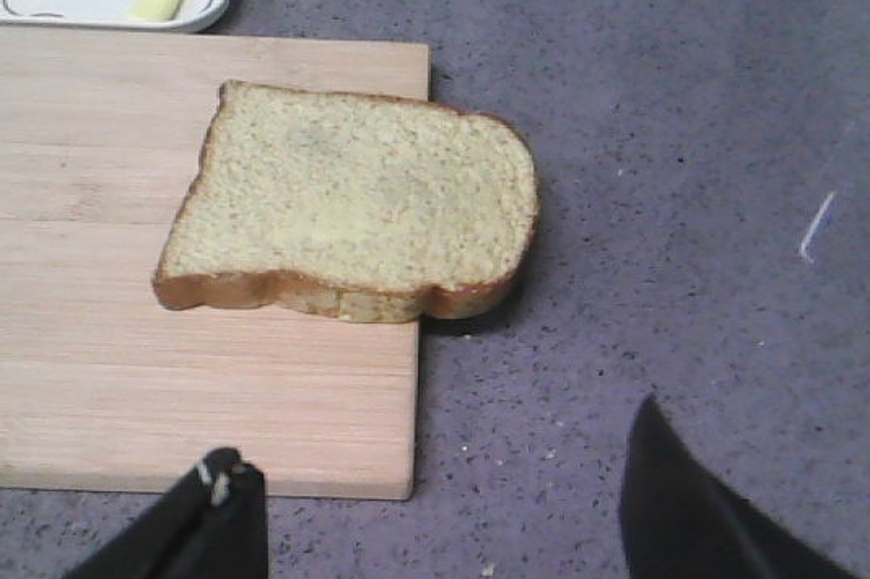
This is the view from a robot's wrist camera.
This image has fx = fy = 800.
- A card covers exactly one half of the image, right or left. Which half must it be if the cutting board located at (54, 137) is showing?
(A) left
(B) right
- (B) right
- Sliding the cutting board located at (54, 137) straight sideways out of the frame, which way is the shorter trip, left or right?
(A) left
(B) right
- (A) left
